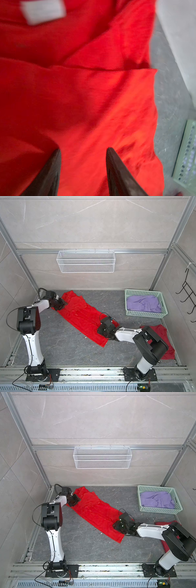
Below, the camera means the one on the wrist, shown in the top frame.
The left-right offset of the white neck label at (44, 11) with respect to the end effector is 2.6 cm left.
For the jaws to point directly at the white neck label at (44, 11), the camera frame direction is up.
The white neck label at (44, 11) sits 7.5 cm from the camera.
